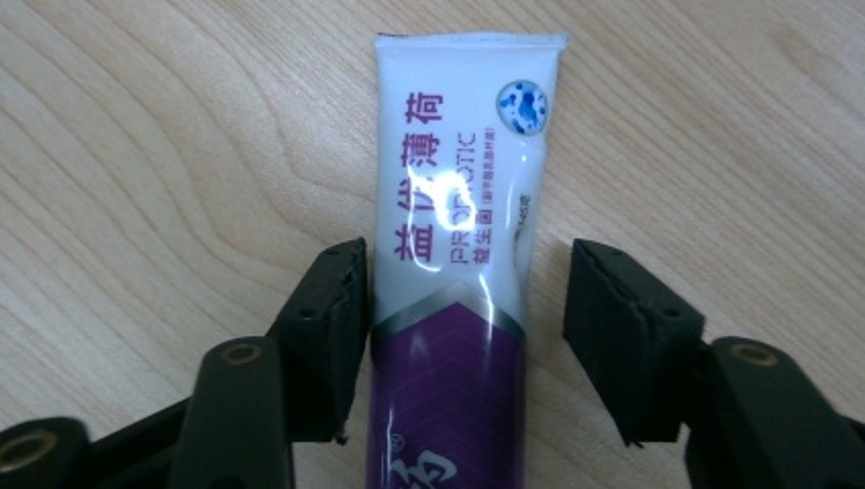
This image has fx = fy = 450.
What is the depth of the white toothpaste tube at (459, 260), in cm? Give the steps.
Real span ≈ 3.3 cm
Edge pixels: (376, 259), (529, 262)
Span in the image = √((529 - 376)² + (262 - 259)²) = 153 px
Distance = focal length × real span / span in the image = 450 × 3.3 / 153 = 9.7 cm
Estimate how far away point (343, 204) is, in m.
0.11
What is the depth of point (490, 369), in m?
0.09
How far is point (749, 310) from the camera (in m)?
0.11
